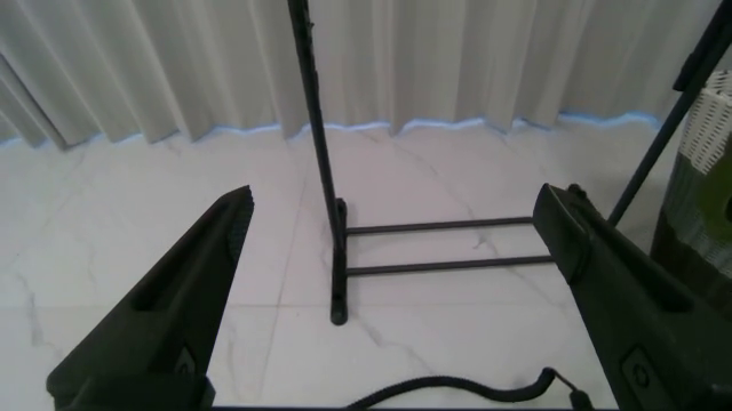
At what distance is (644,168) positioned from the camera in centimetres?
82.6

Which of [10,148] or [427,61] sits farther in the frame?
[10,148]

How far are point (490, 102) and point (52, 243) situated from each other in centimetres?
153.9

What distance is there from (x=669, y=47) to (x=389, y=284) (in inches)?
49.67

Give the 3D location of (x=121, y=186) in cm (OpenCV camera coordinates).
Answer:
(-85.3, -7.4, 128.3)

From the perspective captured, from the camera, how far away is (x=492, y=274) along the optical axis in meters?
0.950

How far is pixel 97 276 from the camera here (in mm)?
1005

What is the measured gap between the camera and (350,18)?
3.950ft

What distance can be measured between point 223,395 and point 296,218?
52.7 centimetres

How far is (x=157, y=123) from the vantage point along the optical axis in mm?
1430

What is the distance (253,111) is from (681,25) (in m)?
1.505

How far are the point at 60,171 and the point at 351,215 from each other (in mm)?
1128

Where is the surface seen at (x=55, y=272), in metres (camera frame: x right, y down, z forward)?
(-0.868, 0.182, 1.021)

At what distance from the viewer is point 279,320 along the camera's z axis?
0.887 metres

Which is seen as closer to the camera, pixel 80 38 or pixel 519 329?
pixel 519 329

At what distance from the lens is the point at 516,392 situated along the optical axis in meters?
0.712

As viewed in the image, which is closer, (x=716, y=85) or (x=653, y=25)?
(x=716, y=85)

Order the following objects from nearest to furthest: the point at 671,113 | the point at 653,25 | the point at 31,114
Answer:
the point at 671,113 → the point at 653,25 → the point at 31,114

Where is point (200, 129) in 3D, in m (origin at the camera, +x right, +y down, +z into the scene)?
(-0.655, -0.312, 1.465)

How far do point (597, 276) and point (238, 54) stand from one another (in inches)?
54.09

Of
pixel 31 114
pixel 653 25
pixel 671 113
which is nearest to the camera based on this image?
pixel 671 113

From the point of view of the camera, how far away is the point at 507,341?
819 millimetres

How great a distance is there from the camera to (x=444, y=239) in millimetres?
1044
